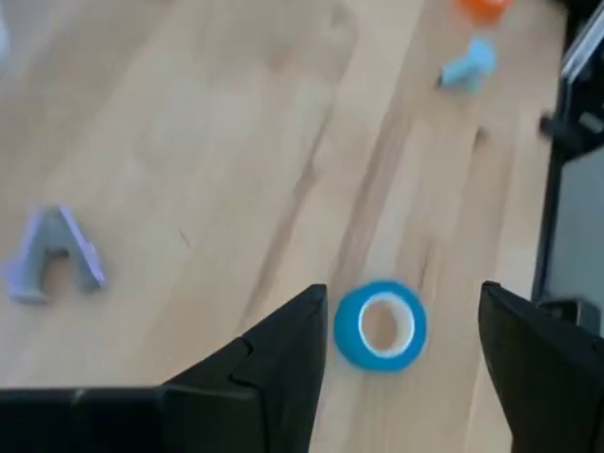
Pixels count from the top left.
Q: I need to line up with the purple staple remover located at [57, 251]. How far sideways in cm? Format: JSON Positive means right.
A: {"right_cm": -18.0}
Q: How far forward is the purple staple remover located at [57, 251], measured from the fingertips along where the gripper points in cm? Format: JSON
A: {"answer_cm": 11.5}
